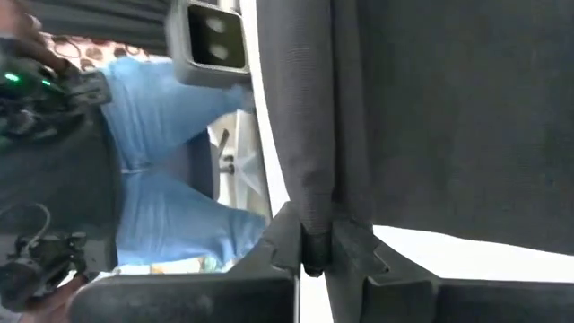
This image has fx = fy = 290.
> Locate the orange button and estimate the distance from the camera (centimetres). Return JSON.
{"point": null, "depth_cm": null}
> Estimate the camera's range to the towel seen at column 316, row 202. Report lengths in centimetres. Return JSON.
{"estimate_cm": 9}
> Estimate the true distance between pixel column 151, row 74 and pixel column 336, row 225. Report lengths in centimetres. Return JSON.
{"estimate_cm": 80}
